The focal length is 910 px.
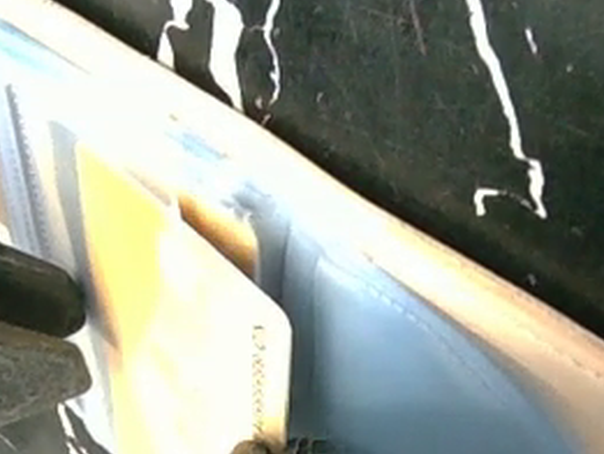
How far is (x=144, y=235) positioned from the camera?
0.155 m

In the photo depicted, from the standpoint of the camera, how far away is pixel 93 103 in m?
0.156

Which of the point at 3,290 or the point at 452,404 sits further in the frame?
the point at 3,290

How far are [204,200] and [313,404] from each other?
36 mm

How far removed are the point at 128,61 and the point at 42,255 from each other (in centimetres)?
5.6

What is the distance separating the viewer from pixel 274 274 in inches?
5.49

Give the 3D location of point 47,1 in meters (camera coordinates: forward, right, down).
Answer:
(0.158, -0.042, -0.037)

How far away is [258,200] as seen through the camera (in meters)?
0.137

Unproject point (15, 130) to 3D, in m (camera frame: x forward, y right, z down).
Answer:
(0.177, -0.054, -0.018)

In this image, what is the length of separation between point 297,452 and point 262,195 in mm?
38

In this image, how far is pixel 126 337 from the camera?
174mm

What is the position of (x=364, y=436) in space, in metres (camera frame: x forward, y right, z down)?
(0.138, 0.010, 0.032)

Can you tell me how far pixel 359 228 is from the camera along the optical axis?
125 millimetres

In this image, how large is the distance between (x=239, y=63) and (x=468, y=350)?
2.05 inches

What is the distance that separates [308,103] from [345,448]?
0.177 feet

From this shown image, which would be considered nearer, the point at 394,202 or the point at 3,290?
the point at 394,202

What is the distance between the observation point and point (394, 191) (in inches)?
4.79

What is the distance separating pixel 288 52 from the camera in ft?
0.411

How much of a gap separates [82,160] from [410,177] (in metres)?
0.069

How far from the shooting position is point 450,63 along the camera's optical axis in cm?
10.7
